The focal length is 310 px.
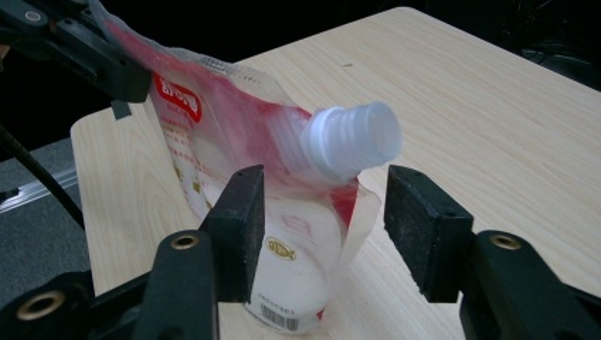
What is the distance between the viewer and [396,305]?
0.779 ft

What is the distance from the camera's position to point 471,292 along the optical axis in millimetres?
68

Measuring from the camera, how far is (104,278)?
0.265 meters

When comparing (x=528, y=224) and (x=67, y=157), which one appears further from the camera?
(x=67, y=157)

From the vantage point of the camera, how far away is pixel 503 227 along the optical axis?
27.4 cm

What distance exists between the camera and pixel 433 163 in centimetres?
32.6

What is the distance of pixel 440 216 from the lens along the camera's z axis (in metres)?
0.070

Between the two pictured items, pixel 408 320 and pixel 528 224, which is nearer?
pixel 408 320

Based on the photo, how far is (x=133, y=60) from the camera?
0.468ft

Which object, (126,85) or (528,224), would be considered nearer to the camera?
(126,85)

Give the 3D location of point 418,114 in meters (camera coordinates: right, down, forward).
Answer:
(0.146, -0.068, 0.377)

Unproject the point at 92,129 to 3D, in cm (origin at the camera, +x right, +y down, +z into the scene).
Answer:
(-26.7, -5.2, 39.5)

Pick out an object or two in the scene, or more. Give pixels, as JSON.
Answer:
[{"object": "white threaded spout", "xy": [350, 146]}]

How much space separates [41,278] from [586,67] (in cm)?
228.9

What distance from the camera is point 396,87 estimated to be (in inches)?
16.33

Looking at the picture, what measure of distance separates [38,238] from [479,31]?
186.4cm

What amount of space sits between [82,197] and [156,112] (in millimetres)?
233

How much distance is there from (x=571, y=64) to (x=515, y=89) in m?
1.480
